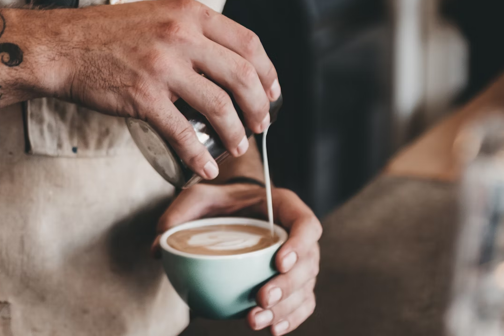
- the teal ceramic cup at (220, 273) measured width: 3.1 inches
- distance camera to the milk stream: 27.1 inches
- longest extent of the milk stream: 3.4 inches
